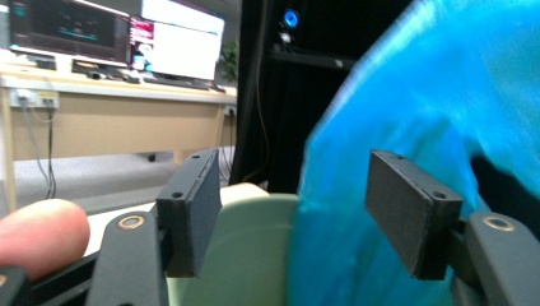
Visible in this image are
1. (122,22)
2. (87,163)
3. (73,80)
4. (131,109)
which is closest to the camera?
(73,80)

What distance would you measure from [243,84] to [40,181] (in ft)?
5.008

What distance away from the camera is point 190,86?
2052 millimetres

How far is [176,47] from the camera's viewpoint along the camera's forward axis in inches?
81.70

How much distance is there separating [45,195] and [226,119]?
4.131ft

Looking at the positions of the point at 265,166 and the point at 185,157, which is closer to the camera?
the point at 265,166

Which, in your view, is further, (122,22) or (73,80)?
(122,22)

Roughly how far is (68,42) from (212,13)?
436.5 cm

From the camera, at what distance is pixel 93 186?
75.86 inches

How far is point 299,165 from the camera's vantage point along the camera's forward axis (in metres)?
1.671

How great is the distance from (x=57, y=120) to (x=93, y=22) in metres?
0.735

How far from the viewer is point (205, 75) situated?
2.239 m

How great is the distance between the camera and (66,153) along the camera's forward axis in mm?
1440

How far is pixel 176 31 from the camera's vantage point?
6.695ft

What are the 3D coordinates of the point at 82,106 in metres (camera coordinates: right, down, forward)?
(-0.968, -0.241, 1.415)

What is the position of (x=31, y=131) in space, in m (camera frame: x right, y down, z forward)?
(-1.132, -0.100, 1.300)

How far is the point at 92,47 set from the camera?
1734 millimetres
